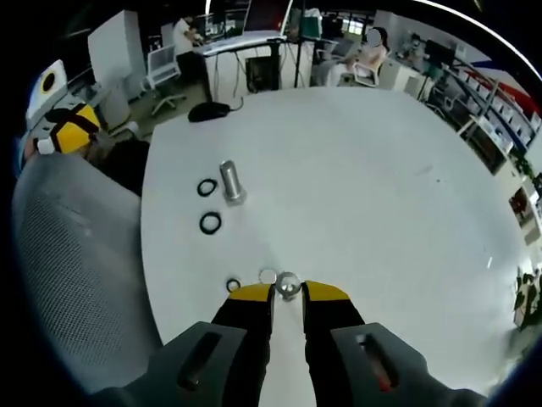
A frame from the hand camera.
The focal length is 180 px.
### When you look at this picture and think about how far things are from the camera, which would you say is nearer, the spot at pixel <384, 198> or the spot at pixel <313, 287>? Use a full sentence.
Of the two, the spot at pixel <384, 198> and the spot at pixel <313, 287>, the one nearest the camera is the spot at pixel <313, 287>.

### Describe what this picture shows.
A gripper reaches over a pale tabletop with a few small rings and metal parts on it, in an office-like room with chairs, desks and people in the background.

### So which is further, the spot located at <356, 195> or the spot located at <230, 181>? Use a full sentence.
Given the spot located at <356, 195> and the spot located at <230, 181>, the farther one from the lens is the spot located at <356, 195>.

### From where this photo was taken, how far away is the spot at pixel <260, 56>? Use a full sentence.
Seen from the camera, the spot at pixel <260, 56> lies at a depth of 56.4 inches.

### From the camera, how far is the spot at pixel <255, 132>? Use a full sentence.
Looking through the camera, the spot at pixel <255, 132> is about 13.8 inches away.

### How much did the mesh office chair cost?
The photo can't show what the chair cost.

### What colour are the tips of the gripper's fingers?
The fingertips are yellow.

